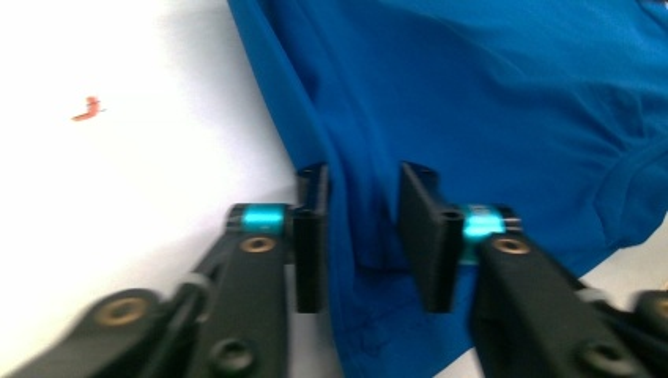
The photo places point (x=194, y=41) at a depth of 14.3cm.
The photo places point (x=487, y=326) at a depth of 7.1cm.
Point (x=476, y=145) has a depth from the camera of 15.2cm.
